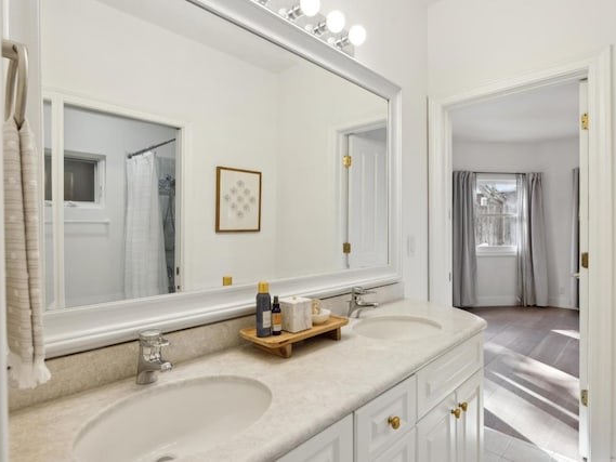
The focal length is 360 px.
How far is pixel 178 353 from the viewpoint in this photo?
1047mm

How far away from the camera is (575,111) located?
385 cm

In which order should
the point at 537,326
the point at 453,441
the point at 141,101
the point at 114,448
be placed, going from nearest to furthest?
the point at 114,448
the point at 141,101
the point at 453,441
the point at 537,326

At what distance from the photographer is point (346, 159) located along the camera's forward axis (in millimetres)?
1699

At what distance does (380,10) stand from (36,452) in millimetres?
2172

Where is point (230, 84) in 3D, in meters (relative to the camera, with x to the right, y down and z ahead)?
(-0.27, -0.50, 1.24)

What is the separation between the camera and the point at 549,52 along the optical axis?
1804 mm

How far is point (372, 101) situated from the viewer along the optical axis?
71.7 inches

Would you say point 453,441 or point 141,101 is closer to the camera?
point 141,101

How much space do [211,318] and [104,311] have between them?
0.30 m

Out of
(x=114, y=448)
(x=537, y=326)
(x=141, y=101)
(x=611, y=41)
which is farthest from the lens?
(x=537, y=326)

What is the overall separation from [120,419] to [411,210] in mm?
1743

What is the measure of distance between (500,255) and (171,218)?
17.8ft

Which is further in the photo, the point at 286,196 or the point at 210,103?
the point at 286,196

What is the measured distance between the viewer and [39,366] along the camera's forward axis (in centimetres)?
48

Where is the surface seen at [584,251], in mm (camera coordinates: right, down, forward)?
(1405, 104, 1747)

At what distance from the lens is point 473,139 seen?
16.7 ft

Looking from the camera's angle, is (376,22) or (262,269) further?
(376,22)

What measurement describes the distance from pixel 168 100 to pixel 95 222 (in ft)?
1.35

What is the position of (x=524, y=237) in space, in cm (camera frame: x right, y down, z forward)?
(324, 10, 517)

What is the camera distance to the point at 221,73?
1209mm

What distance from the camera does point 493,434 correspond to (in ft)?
6.70

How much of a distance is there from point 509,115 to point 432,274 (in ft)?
9.23
